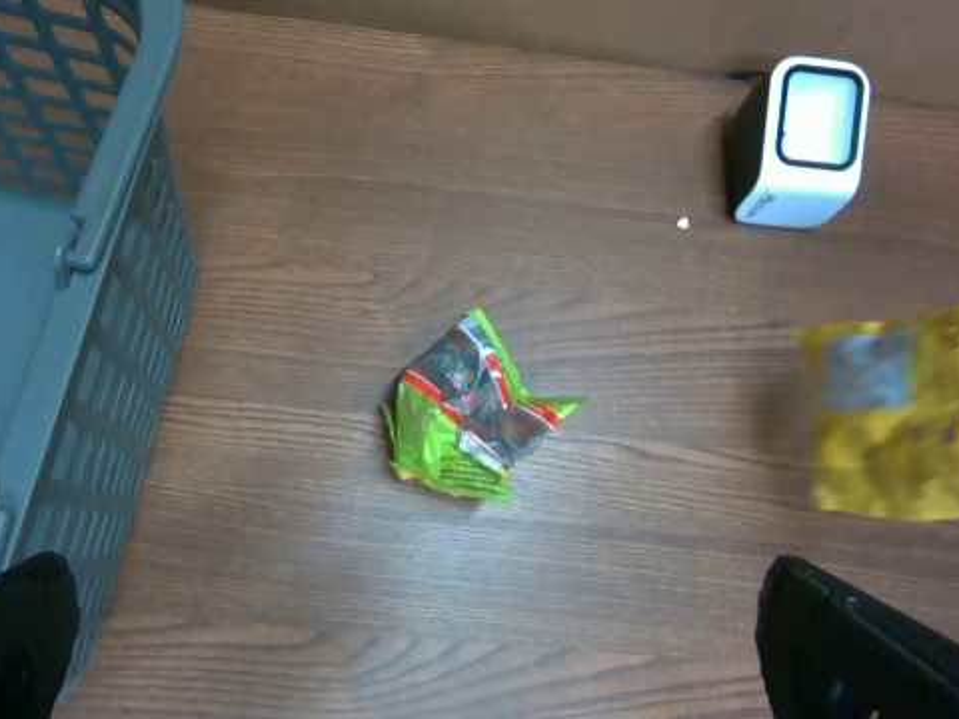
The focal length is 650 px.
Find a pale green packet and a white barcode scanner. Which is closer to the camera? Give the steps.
Pale green packet: pixel (470, 420), depth ~ 48.3 cm
White barcode scanner: pixel (798, 130), depth ~ 54.5 cm
Compare the depths: 48.3 < 54.5
Answer: pale green packet
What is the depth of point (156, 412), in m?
0.467
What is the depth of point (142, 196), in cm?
32.1
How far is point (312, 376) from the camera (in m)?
0.525
